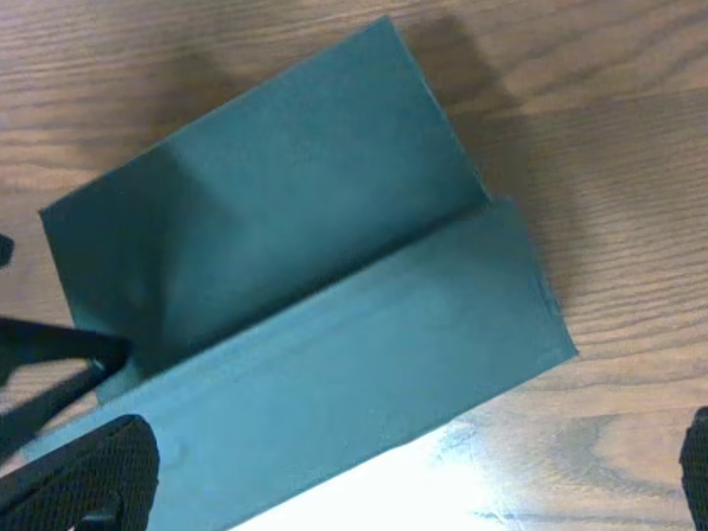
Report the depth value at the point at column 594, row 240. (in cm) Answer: 30.1
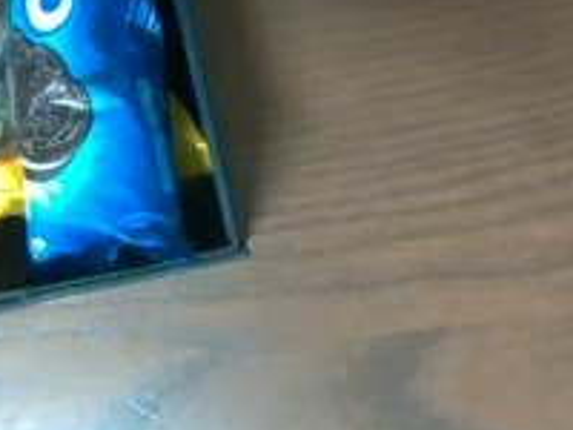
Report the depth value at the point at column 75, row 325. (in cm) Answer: 32.0
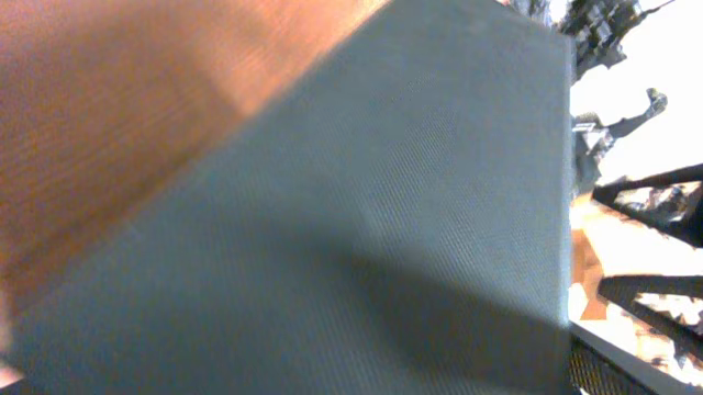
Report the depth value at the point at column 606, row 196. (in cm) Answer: 25.1
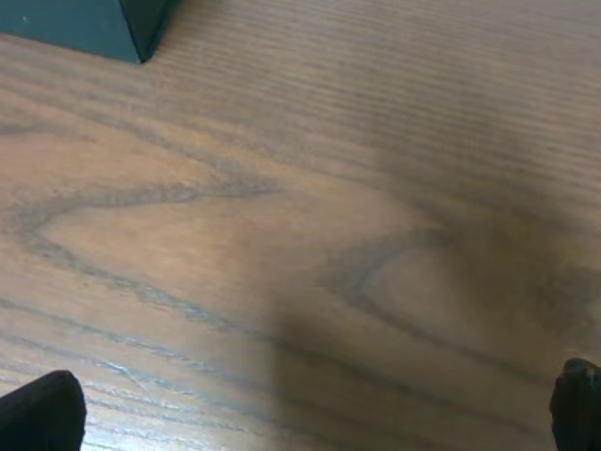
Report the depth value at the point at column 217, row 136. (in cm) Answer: 23.2
